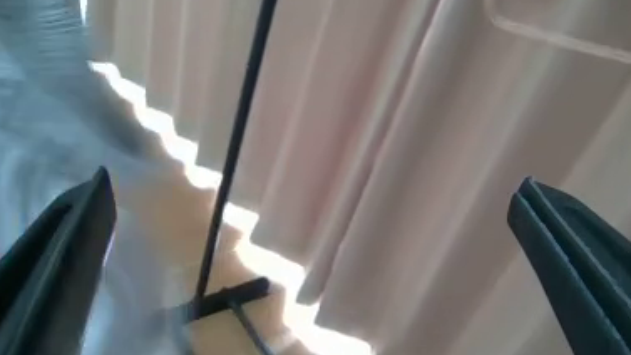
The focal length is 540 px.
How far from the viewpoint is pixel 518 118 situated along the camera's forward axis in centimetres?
85.4

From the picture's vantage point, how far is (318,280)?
1.281 m

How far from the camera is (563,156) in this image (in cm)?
81.6

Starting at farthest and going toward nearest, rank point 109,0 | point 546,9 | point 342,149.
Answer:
point 109,0
point 342,149
point 546,9

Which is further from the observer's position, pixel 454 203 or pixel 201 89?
pixel 201 89

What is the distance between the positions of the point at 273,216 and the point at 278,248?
8.4 centimetres

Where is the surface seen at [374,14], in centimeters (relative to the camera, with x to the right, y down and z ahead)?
(10.0, -28.1, 97.5)

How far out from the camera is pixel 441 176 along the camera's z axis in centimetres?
97.5

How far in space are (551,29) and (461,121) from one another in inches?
7.70

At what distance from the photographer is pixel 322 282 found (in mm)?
1281

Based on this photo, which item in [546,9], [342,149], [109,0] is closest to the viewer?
[546,9]

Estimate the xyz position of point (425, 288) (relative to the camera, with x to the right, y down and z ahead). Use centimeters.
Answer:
(21.6, 22.0, 107.4)

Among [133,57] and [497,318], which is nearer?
[497,318]

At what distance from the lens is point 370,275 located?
1.162 m

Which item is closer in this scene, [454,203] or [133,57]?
[454,203]

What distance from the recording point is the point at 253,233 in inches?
55.33

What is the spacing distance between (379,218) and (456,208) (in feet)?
0.594

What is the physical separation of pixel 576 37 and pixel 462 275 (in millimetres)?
440

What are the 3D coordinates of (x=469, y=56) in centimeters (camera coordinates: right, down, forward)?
(23.7, -18.7, 87.7)

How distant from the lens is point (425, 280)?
42.09 inches

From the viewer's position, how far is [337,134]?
3.661 feet

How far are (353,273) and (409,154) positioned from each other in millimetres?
330

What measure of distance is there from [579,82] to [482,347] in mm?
504
